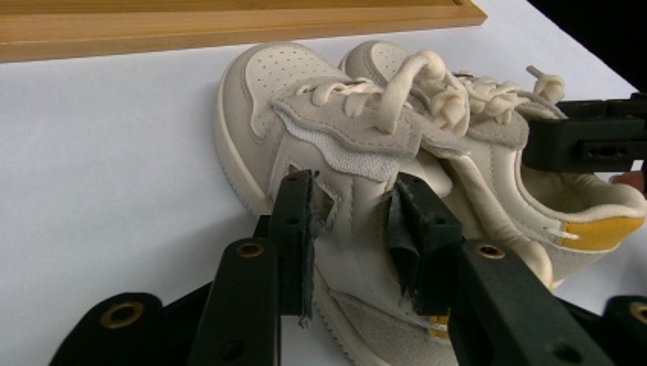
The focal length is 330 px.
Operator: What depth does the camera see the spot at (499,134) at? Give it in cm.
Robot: 12.6 cm
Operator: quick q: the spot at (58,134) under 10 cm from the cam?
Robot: no
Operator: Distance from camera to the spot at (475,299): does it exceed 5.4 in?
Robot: no
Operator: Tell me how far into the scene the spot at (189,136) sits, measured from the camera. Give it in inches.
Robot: 6.3 in
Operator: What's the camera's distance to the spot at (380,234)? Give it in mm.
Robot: 90 mm
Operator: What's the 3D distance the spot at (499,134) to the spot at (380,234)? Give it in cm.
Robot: 7.1 cm
